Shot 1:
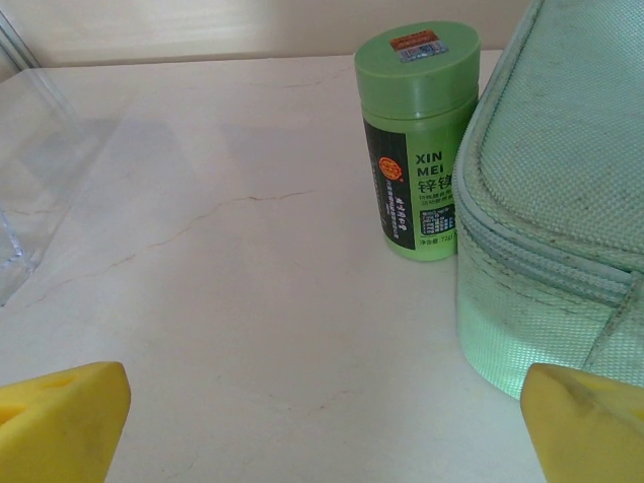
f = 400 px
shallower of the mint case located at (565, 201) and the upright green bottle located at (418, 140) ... the mint case
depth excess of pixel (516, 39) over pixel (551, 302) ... 5.8 cm
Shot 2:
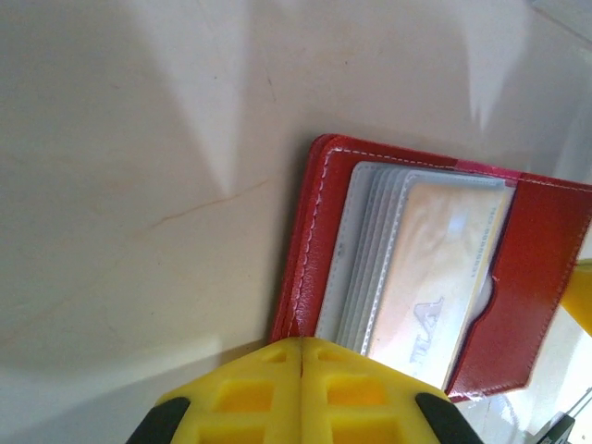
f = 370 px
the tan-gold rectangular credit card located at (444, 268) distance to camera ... 10.6 cm
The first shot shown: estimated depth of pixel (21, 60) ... 71.7 cm
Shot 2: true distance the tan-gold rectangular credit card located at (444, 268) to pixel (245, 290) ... 5.9 cm
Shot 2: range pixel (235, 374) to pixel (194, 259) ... 2.4 cm
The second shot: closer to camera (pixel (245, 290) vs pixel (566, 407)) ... pixel (245, 290)
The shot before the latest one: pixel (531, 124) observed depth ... 13.9 cm
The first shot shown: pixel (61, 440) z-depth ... 7.2 cm
